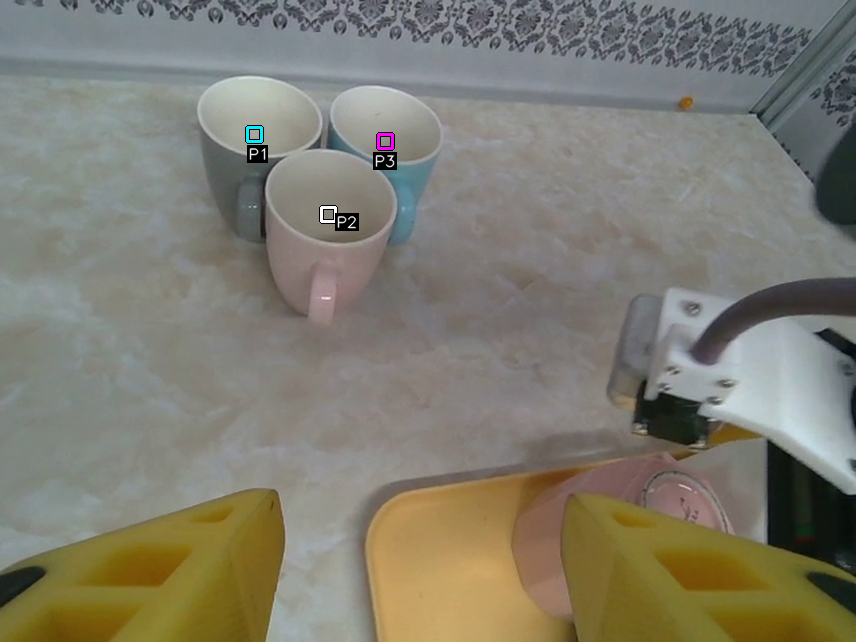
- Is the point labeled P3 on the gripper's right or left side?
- left
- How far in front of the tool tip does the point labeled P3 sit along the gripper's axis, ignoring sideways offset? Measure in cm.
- 36.3 cm
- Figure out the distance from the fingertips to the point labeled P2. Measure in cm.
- 30.9 cm
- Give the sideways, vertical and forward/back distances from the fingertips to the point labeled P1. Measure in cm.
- 12.2 cm left / 3.0 cm up / 33.0 cm forward
